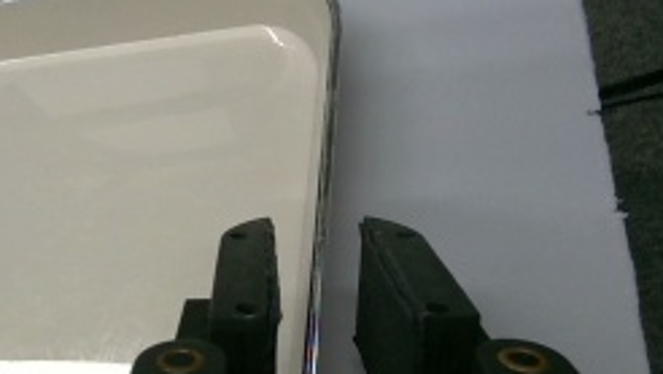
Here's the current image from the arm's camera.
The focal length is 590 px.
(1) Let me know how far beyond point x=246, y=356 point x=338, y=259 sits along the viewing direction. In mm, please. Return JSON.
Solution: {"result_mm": 55}
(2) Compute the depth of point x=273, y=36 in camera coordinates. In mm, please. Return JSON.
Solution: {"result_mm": 162}
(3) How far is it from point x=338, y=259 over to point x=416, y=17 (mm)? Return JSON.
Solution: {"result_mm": 70}
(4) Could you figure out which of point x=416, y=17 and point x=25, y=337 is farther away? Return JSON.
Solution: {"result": "point x=416, y=17"}
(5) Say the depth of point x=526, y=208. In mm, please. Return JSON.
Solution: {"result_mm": 126}
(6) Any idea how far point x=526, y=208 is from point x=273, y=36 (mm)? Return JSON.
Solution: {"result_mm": 80}
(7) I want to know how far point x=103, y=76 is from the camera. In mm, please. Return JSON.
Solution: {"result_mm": 172}
